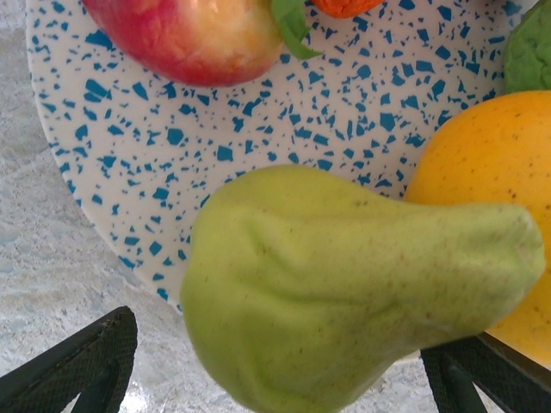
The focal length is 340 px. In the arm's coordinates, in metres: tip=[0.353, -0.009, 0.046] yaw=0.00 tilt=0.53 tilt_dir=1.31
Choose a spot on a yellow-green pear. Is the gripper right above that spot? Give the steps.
Yellow-green pear: pixel (344, 284)
Going straight down, the gripper lands at: (279, 324)
Offset right in the picture ≈ 0.008 m
Offset up in the picture ≈ 0.017 m
Picture right, in the arm's axes = (cos(yaw), sin(yaw)) = (cos(0.00), sin(0.00)) = (1.000, 0.000)
Picture up, in the arm's axes = (-sin(yaw), cos(yaw)) = (0.000, 1.000)
Move = offset right × picture right + offset up × picture up = 0.008 × (1.000, 0.000) + 0.017 × (0.000, 1.000) = (0.008, 0.017) m
Target = tip + move = (0.353, -0.009) + (0.008, 0.017) = (0.361, 0.008) m
Length of the move = √(0.008² + 0.017²) = 0.019 m
Lined up (within 0.02 m)? 0.019 < 0.02, so yes
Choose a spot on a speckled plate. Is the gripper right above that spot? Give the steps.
Speckled plate: pixel (302, 120)
Going straight down, the gripper lands at: (279, 324)
Offset right in the picture ≈ 0.016 m
Offset up in the picture ≈ 0.069 m
Picture right, in the arm's axes = (cos(yaw), sin(yaw)) = (cos(0.00), sin(0.00)) = (1.000, 0.000)
Picture up, in the arm's axes = (-sin(yaw), cos(yaw)) = (0.000, 1.000)
Move = offset right × picture right + offset up × picture up = 0.016 × (1.000, 0.000) + 0.069 × (0.000, 1.000) = (0.016, 0.069) m
Target = tip + move = (0.353, -0.009) + (0.016, 0.069) = (0.369, 0.060) m
Length of the move = √(0.016² + 0.069²) = 0.071 m
Lined up (within 0.02 m)? 0.071 ≥ 0.02, so no
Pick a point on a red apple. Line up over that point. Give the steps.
Red apple: pixel (185, 34)
Going straight down, the gripper lands at: (279, 324)
Offset right in the picture ≈ -0.024 m
Offset up in the picture ≈ 0.078 m
Picture right, in the arm's axes = (cos(yaw), sin(yaw)) = (cos(0.00), sin(0.00)) = (1.000, 0.000)
Picture up, in the arm's axes = (-sin(yaw), cos(yaw)) = (0.000, 1.000)
Move = offset right × picture right + offset up × picture up = -0.024 × (1.000, 0.000) + 0.078 × (0.000, 1.000) = (-0.024, 0.078) m
Target = tip + move = (0.353, -0.009) + (-0.024, 0.078) = (0.329, 0.069) m
Length of the move = √((-0.024)² + 0.078²) = 0.082 m
Lined up before the move (within 0.02 m)? 0.082 ≥ 0.02, so no
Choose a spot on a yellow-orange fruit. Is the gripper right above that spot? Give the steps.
Yellow-orange fruit: pixel (491, 172)
Going straight down, the gripper lands at: (279, 324)
Offset right in the picture ≈ 0.050 m
Offset up in the picture ≈ 0.041 m
Picture right, in the arm's axes = (cos(yaw), sin(yaw)) = (cos(0.00), sin(0.00)) = (1.000, 0.000)
Picture up, in the arm's axes = (-sin(yaw), cos(yaw)) = (0.000, 1.000)
Move = offset right × picture right + offset up × picture up = 0.050 × (1.000, 0.000) + 0.041 × (0.000, 1.000) = (0.050, 0.041) m
Target = tip + move = (0.353, -0.009) + (0.050, 0.041) = (0.403, 0.032) m
Length of the move = √(0.050² + 0.041²) = 0.065 m
Lined up (within 0.02 m)? 0.065 ≥ 0.02, so no
